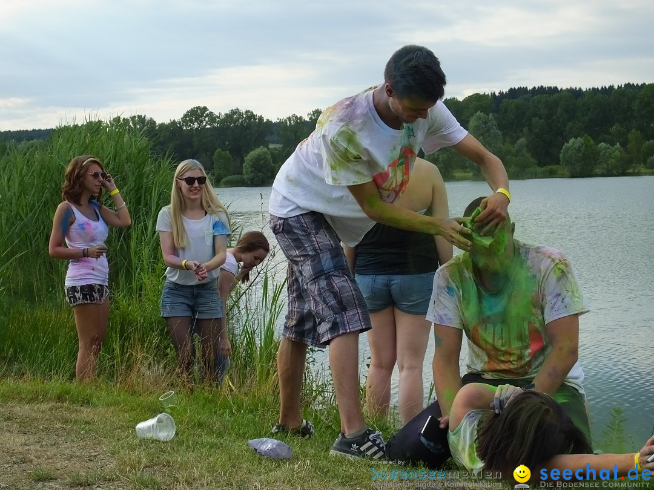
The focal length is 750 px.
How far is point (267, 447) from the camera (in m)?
3.600
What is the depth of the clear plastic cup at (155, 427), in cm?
398.4
